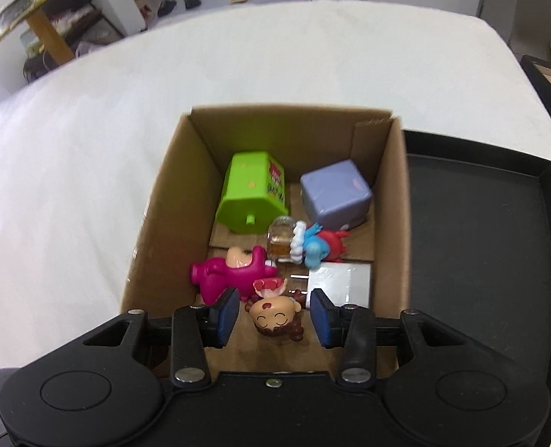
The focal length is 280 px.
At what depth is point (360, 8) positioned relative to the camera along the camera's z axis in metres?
0.396

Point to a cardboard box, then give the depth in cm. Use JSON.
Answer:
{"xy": [395, 218], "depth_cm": 17.0}

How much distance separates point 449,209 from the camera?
236 mm

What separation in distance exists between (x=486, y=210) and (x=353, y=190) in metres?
0.157

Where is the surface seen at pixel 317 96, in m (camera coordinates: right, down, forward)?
(0.051, -0.154, 0.319)

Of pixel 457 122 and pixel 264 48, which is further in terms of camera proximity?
pixel 264 48

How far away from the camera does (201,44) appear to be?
41.5 centimetres

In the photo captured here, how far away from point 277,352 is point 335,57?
372 mm

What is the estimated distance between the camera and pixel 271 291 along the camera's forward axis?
19.3 cm

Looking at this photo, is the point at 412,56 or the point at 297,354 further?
the point at 412,56

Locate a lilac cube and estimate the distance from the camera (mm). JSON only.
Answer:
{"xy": [336, 197], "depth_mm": 200}

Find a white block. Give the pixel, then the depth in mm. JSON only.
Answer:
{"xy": [341, 283], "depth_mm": 199}

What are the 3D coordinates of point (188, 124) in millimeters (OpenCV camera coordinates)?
(-67, -77, 203)

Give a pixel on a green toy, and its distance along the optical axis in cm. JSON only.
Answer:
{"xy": [250, 191], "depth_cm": 20.8}

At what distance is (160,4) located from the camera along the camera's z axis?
1.506 metres

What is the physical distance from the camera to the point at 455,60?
314mm

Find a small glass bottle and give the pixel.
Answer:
(279,241)

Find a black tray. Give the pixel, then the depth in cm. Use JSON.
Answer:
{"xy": [474, 222], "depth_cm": 22.6}

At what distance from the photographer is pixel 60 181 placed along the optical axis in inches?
13.66

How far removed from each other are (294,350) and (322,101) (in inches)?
10.68

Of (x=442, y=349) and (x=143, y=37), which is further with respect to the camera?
(x=143, y=37)

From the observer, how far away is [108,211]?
29.5 cm

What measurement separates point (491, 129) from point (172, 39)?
56.6 centimetres
